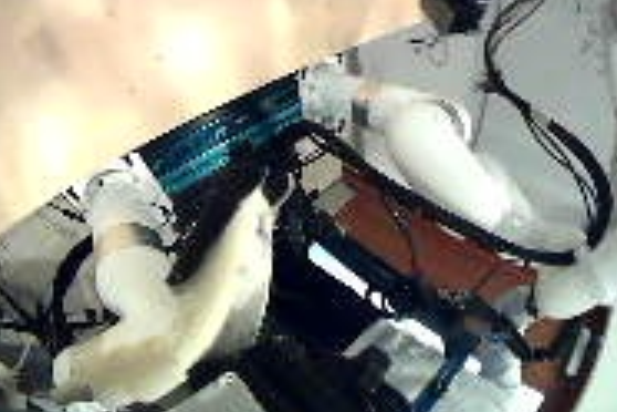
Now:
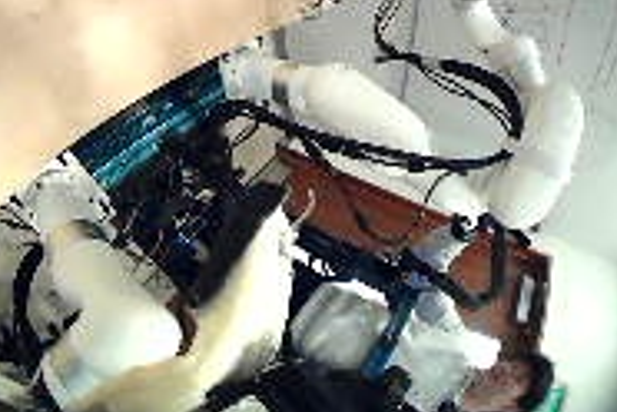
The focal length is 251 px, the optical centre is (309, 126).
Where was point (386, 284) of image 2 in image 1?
[446, 328]
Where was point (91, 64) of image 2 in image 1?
[165, 67]
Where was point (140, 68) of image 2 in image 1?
[216, 74]
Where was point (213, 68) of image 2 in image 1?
[291, 83]
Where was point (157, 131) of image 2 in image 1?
[229, 142]
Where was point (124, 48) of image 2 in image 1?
[201, 53]
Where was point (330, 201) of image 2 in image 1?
[394, 231]
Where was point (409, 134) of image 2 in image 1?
moved
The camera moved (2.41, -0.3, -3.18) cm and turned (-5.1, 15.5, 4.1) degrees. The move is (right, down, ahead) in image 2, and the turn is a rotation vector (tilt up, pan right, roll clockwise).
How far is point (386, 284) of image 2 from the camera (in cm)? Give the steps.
Same point in image 1: (446, 328)
Lens distortion: too large to triangulate
Depth ~ 68.7 cm
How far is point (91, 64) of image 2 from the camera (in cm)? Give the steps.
Same point in image 1: (165, 67)
Lens distortion: too large to triangulate
Depth ~ 26.1 cm
